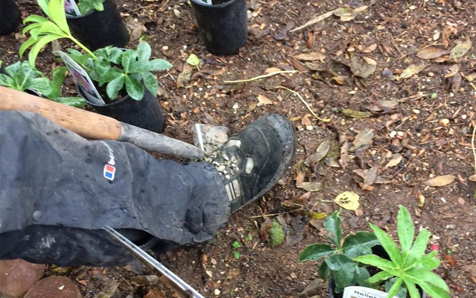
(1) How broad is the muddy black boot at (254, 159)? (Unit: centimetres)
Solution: approx. 11.8 cm
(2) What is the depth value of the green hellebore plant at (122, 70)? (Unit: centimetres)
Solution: approx. 106.6 cm
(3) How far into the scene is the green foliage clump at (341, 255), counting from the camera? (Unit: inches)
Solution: approx. 33.5 in
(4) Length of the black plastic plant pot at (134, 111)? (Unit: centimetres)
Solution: approx. 15.9 cm
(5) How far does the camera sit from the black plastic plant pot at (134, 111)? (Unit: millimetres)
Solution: approx. 1095 mm
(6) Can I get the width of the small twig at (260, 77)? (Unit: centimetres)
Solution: approx. 0.5 cm
